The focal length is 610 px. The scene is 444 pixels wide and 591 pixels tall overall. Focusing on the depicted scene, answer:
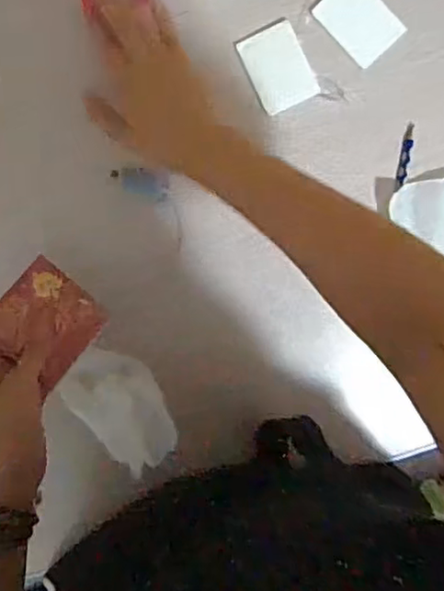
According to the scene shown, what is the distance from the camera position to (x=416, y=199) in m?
0.58

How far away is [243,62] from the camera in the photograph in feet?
1.73

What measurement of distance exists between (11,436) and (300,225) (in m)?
0.26

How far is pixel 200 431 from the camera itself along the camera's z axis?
0.59m

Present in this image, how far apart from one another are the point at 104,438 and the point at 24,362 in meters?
0.14

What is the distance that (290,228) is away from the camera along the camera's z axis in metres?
0.42

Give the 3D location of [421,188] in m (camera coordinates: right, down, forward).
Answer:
(0.181, -0.102, 0.577)

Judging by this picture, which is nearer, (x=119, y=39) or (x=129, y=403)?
(x=119, y=39)

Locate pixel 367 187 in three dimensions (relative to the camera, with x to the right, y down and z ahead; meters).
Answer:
(0.132, -0.103, 0.574)

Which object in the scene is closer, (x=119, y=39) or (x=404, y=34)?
(x=119, y=39)

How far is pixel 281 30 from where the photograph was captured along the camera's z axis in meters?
0.52

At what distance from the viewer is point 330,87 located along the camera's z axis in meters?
0.55

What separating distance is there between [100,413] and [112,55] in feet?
1.06

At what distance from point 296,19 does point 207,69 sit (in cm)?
8.9

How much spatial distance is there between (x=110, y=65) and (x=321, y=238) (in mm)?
215

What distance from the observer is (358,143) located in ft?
1.85

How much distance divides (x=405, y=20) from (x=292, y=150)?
14.9cm

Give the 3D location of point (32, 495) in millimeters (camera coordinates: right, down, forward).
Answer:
(-140, 143, 458)

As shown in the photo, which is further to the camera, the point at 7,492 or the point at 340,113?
the point at 340,113

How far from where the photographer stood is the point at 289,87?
539 mm

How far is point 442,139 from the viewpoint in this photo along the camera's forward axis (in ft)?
1.87
